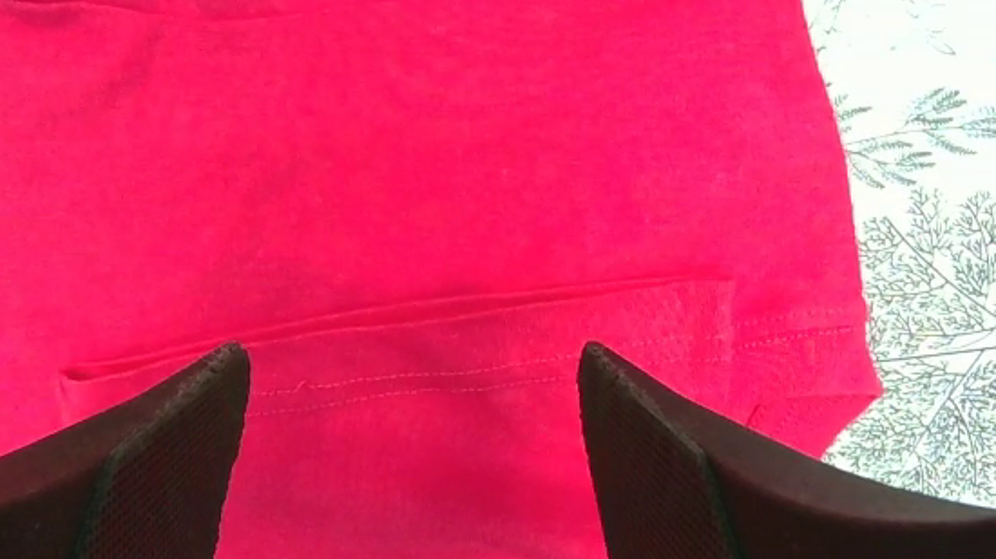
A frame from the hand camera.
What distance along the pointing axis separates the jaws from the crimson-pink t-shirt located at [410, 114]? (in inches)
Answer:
About 2.9 inches along the axis.
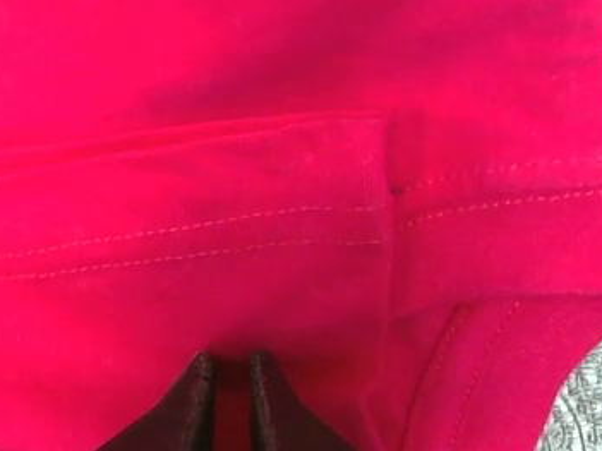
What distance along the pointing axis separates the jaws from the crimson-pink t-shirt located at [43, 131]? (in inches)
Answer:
About 1.1 inches along the axis.
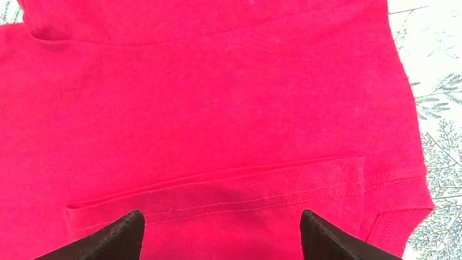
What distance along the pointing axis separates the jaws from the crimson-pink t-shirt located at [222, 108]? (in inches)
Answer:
About 3.1 inches along the axis.
